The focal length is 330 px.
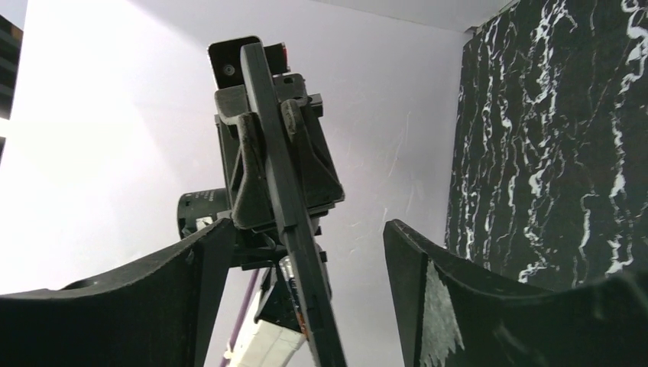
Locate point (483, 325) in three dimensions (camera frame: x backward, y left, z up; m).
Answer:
(-0.060, -0.029, -0.025)

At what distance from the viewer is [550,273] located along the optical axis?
1.514 ft

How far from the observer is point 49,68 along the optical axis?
0.666m

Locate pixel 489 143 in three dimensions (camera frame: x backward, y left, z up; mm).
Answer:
(-641, -320, 85)

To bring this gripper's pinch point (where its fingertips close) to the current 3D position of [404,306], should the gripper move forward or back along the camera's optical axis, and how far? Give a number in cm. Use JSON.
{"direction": "back", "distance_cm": 3.5}

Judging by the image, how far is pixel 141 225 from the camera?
0.686 m

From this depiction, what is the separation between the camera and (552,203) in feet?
1.560

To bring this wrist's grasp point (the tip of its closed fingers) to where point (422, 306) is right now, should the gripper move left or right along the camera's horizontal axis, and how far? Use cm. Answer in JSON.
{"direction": "right", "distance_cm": 3.6}

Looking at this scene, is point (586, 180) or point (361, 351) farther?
point (361, 351)

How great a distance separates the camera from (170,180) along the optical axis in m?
0.696

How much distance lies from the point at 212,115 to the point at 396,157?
1.392 feet

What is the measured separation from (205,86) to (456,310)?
742 millimetres

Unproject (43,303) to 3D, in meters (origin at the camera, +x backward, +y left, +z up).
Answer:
(-0.048, 0.041, -0.017)

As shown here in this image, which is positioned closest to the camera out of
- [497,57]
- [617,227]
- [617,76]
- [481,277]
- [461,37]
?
[481,277]

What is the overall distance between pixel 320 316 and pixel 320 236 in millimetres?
631

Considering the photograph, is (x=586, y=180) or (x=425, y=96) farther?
(x=425, y=96)

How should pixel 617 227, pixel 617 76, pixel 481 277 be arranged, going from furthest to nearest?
pixel 617 76 → pixel 617 227 → pixel 481 277

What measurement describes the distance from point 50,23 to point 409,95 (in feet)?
2.547

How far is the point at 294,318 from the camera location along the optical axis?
0.300m

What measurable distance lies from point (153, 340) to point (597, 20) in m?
0.609

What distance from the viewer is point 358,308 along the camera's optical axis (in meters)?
0.748

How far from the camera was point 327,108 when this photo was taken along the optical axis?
751 mm

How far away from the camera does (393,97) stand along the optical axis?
2.546 feet

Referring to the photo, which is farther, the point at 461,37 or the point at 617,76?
the point at 461,37

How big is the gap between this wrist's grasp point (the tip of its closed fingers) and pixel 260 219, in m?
0.046

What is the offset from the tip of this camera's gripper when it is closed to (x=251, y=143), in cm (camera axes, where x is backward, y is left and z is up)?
(1.7, 2.1, 3.5)

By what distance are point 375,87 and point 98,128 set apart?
1.975 feet
